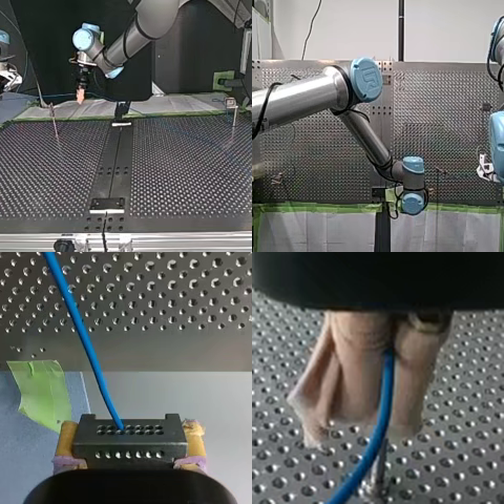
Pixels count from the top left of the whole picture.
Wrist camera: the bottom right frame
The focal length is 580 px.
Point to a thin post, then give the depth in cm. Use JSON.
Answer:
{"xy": [378, 481], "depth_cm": 38.2}

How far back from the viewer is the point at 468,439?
44.6 centimetres

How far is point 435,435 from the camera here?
17.40 inches

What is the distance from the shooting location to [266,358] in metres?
0.503

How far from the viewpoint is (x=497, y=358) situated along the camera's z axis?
21.41 inches

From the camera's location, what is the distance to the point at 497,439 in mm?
447

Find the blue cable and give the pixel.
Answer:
(345,497)

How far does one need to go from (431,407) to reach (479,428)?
0.042 m

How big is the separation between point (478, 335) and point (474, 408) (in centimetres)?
11.7

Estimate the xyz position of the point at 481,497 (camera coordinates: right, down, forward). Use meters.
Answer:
(0.069, 0.079, 0.396)

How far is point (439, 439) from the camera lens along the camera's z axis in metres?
0.439

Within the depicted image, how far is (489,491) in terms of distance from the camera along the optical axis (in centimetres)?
40.1

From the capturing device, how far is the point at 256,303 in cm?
58.4

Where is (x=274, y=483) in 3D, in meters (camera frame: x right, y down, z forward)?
(-0.069, 0.070, 0.386)

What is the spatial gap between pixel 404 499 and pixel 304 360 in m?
0.173
